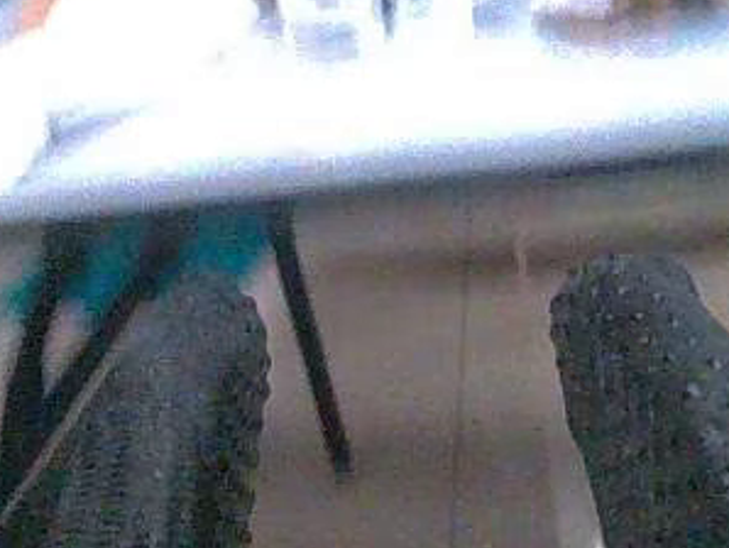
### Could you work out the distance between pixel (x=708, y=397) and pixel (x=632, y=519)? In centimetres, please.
Around 1.6 cm

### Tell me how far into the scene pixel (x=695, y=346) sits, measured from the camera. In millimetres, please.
Around 76 mm

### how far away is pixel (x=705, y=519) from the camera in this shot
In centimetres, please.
Around 6.7 cm

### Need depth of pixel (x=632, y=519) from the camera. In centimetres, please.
Around 8.2 cm

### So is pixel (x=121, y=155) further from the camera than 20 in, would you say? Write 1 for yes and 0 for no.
0

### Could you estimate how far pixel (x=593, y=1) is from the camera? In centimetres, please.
Around 34.1 cm

